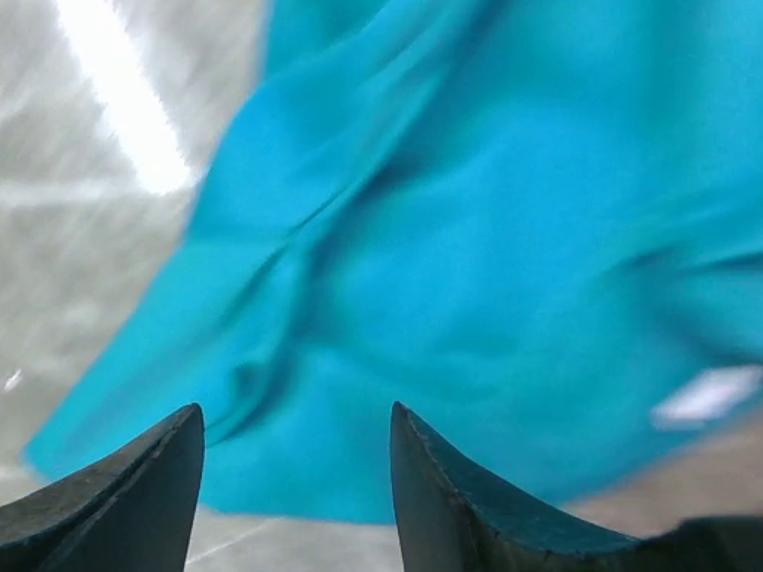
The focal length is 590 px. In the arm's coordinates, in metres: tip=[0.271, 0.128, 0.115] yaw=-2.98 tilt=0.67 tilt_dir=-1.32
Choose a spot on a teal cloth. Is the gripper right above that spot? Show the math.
Teal cloth: at (486, 210)
Spot straight below the gripper: (320, 347)
Error right in the image: about 0.064 m
Error up in the image: about 0.053 m
Image right, in the arm's axes = (cos(yaw), sin(yaw)) = (cos(-2.98), sin(-2.98)) = (-0.987, -0.161)
Image up, in the arm's axes = (-sin(yaw), cos(yaw)) = (0.161, -0.987)
Move = error right * image right + error up * image up = 0.064 * (-0.987, -0.161) + 0.053 * (0.161, -0.987) = (-0.055, -0.063) m
New position = tip + move = (0.271, 0.128) + (-0.055, -0.063) = (0.216, 0.065) m
Length of the move = sqrt((-0.055)^2 + (-0.063)^2) = 0.084 m
Lined up (within 0.02 m)? 0.084 >= 0.02, so no
